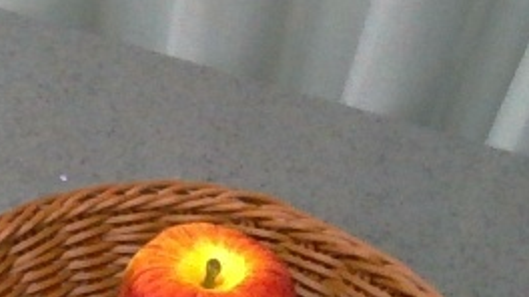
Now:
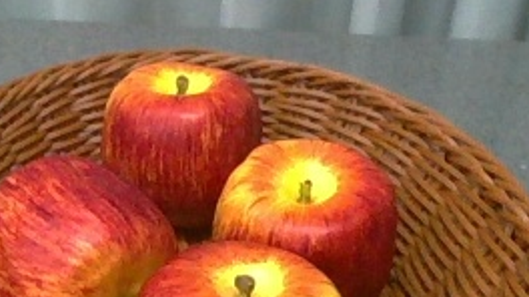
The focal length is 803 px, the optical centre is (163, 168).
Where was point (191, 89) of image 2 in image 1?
[221, 279]
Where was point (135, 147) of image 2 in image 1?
out of view
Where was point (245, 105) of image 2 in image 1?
out of view
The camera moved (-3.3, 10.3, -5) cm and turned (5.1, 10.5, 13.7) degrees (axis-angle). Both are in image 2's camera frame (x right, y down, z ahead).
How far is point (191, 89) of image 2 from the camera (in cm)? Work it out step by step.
In image 1: (221, 279)
Lens distortion: small
Without the rotation = (221, 279) rotated by (-5.1, -10.5, -13.7) degrees = (108, 353)
Disparity in y = 353 - 89 = 264 px
Pixels from centre = 353 - 168 = 185 px
Depth = (focal length · move down - pixels from centre · move ahead) / disparity = (803 · 10.3 - 185 · (-5)) / 264 = (8270.9 - (-925)) / 264 = 9195.9 / 264 = 34.8 cm
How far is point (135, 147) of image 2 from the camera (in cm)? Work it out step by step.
In image 1: out of view, so can't triangulate
Depth by eye ≈ 33.2 cm
